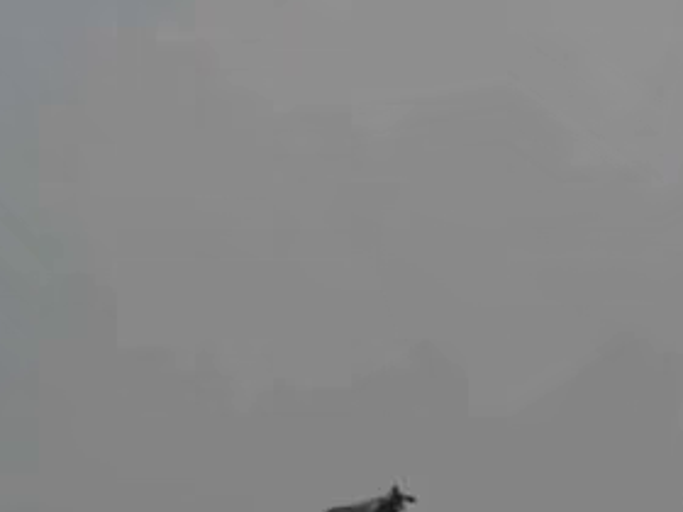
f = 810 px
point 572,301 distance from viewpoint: 0.682 metres
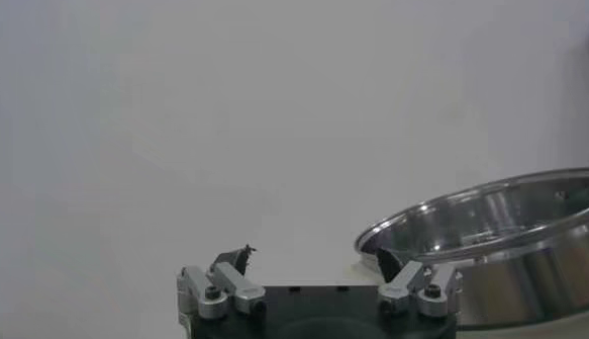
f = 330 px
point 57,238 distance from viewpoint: 0.634 metres
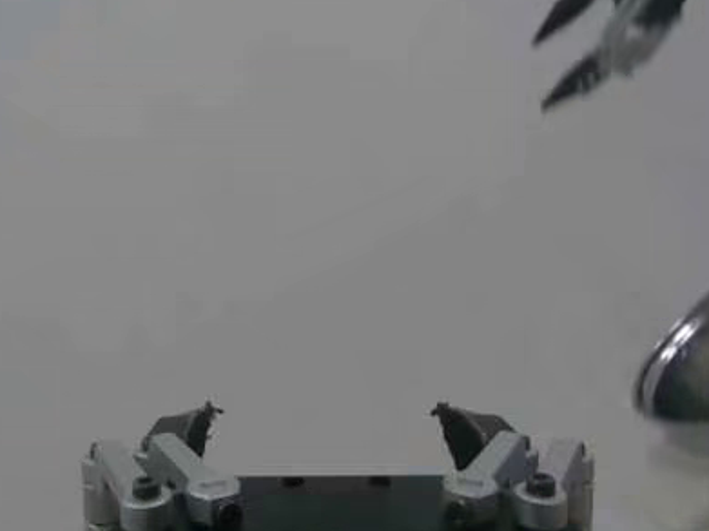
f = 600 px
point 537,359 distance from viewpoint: 0.641 metres
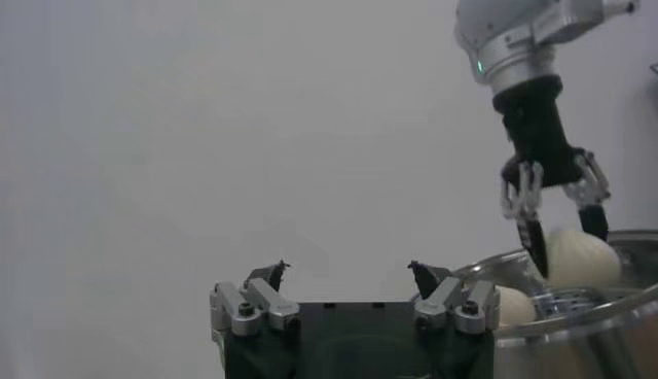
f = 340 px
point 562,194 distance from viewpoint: 0.792 metres
